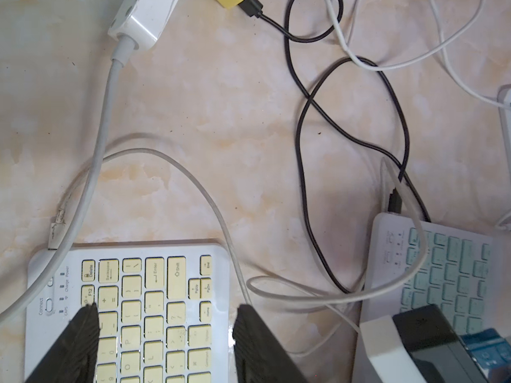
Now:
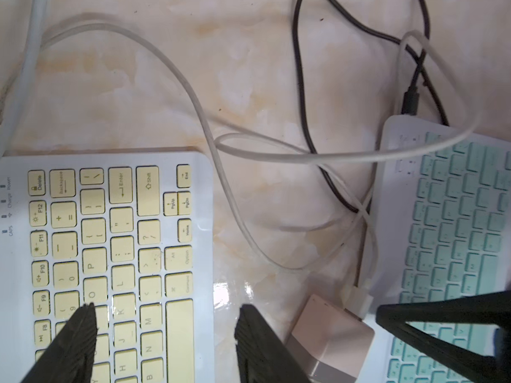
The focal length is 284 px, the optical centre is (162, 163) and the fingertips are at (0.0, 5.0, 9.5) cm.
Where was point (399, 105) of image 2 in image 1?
[386, 203]
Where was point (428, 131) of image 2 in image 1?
[412, 227]
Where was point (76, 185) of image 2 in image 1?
[119, 273]
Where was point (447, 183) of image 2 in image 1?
[431, 272]
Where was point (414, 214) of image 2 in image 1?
[402, 299]
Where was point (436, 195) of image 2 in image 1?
[421, 283]
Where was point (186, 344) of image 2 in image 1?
out of view
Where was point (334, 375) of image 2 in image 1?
out of view
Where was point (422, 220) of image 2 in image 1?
[409, 304]
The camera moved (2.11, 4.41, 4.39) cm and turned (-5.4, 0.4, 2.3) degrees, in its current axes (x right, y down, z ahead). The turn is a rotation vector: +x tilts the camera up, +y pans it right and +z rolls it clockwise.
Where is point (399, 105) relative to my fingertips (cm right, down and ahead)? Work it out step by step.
Match in image 1: (386, 203)
Lens distortion: small, but non-square pixels can throw off triangulation
Depth by eye ≈ 22.2 cm
Right of the camera ≈ 18.6 cm
Down from the camera ≈ -4.2 cm
Offset = (right, down, depth) - fingertips = (18.6, -4.2, 22.2) - (0.0, 5.0, 9.5) = (18.6, -9.2, 12.7) cm
Would the fingertips close on that exact spot? no
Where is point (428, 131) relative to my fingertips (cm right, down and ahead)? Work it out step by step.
Match in image 1: (412, 227)
Lens distortion: small, but non-square pixels can throw off triangulation
Depth by eye ≈ 22.0 cm
Right of the camera ≈ 20.7 cm
Down from the camera ≈ -2.3 cm
Offset = (right, down, depth) - fingertips = (20.7, -2.3, 22.0) - (0.0, 5.0, 9.5) = (20.7, -7.3, 12.5) cm
Would the fingertips close on that exact spot? no
